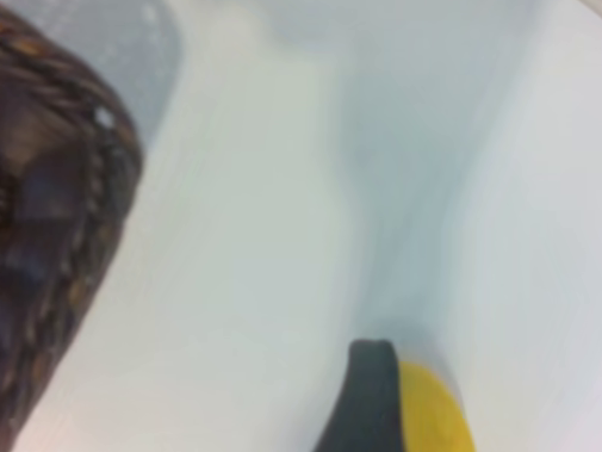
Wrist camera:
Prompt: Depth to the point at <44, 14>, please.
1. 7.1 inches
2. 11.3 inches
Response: 2

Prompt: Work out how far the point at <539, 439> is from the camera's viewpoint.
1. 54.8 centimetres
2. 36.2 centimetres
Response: 2

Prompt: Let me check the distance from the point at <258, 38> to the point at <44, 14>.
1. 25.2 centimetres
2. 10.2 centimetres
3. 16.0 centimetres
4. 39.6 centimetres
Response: 2

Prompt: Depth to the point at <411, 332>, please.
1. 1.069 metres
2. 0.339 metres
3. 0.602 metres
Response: 2

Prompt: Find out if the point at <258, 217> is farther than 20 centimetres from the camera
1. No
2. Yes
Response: 2

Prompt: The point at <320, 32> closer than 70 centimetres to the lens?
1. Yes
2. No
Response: 1

